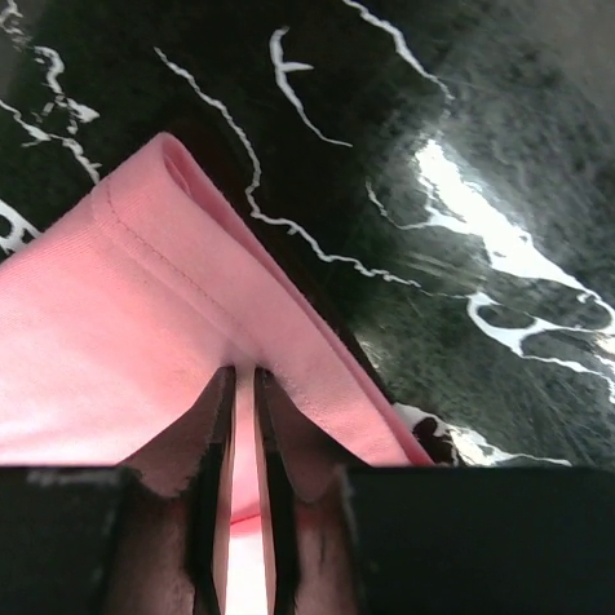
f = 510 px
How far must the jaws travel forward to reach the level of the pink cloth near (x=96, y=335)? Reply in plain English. 0.8 centimeters or so.
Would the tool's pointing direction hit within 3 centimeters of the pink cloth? no
